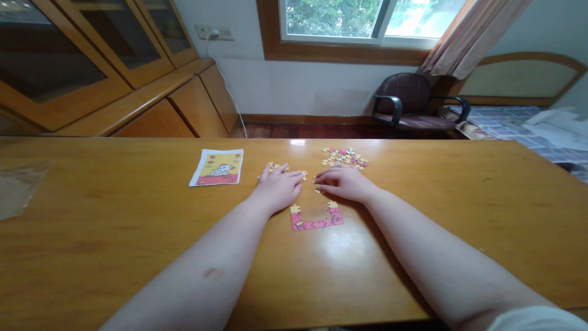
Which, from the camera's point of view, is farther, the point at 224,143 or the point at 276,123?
the point at 276,123

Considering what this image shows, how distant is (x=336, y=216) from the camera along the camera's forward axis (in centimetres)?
33.8

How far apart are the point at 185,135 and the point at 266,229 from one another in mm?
938

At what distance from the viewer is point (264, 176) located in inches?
14.39

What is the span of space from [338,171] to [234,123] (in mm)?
1568

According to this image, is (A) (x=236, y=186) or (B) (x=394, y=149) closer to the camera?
(A) (x=236, y=186)

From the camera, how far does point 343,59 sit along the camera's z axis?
132.5cm

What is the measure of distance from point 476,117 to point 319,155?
1.637 m

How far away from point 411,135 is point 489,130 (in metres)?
0.514

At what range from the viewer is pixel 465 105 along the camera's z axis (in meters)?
1.138

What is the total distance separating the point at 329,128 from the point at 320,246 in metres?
1.693

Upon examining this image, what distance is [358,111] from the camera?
1.818m

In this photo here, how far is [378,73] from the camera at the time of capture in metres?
1.457

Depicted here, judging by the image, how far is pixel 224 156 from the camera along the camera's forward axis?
18.54 inches

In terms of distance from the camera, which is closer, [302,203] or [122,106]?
[302,203]

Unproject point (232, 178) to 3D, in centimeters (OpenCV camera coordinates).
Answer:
(-14.7, 4.0, 41.4)

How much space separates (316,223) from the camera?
328 millimetres

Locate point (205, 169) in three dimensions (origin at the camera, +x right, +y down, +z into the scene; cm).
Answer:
(-22.1, 1.1, 43.8)

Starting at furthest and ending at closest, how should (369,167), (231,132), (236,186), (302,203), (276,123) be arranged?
1. (276,123)
2. (231,132)
3. (369,167)
4. (236,186)
5. (302,203)

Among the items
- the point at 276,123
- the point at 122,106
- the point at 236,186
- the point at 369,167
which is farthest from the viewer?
the point at 276,123

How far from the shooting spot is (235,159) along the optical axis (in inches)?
18.29

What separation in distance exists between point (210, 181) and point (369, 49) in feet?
5.572

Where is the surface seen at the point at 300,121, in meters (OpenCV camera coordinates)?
(0.076, -0.651, 1.860)
